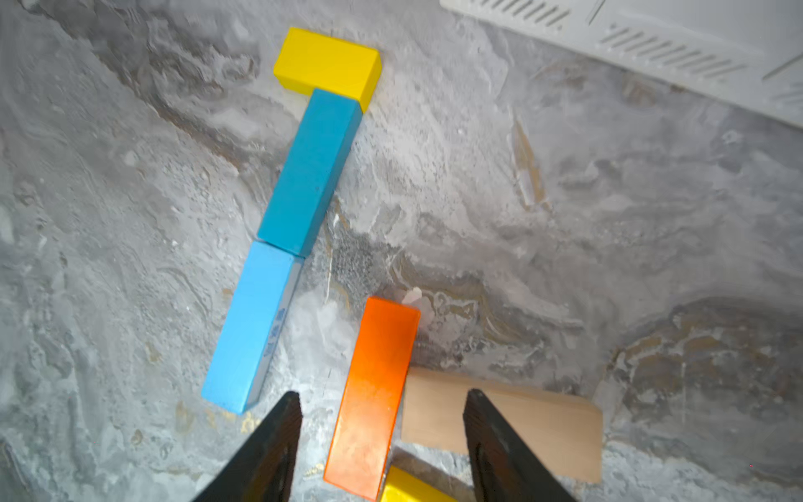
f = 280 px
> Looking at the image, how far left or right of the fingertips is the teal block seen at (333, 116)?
Left: 33 millimetres
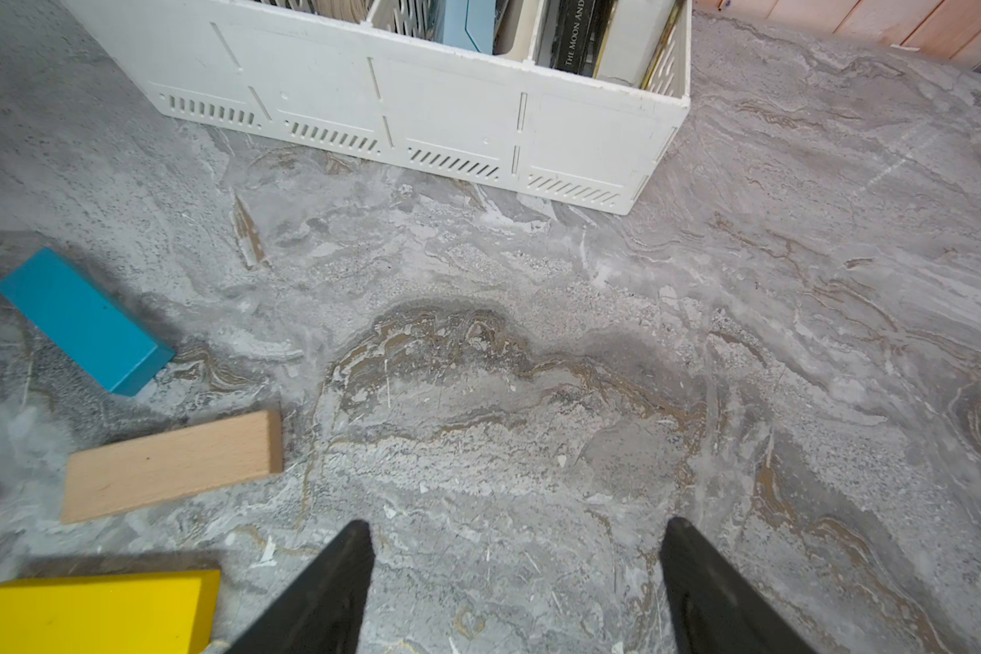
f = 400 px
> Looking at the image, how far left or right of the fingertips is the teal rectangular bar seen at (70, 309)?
Left: 246 millimetres
